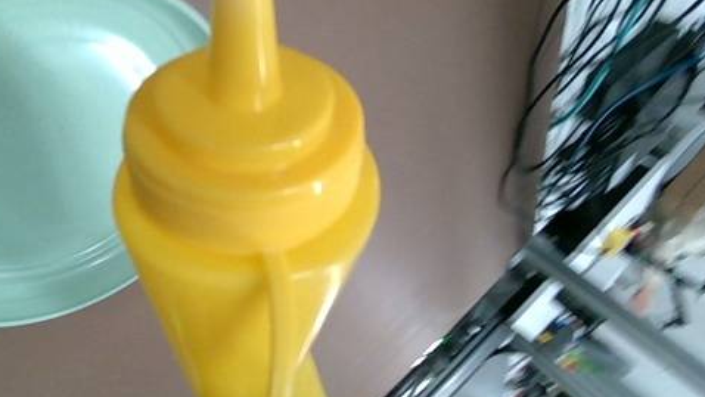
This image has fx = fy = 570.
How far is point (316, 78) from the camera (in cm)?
10.6
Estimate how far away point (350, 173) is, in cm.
10.4
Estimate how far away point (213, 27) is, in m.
0.10
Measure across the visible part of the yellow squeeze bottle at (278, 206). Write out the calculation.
Actual size ≈ 5.0 cm
Opposite edges: (130, 250), (376, 178)
Size in the image = sqrt((376 - 130)^2 + (250 - 178)^2) = 256 px
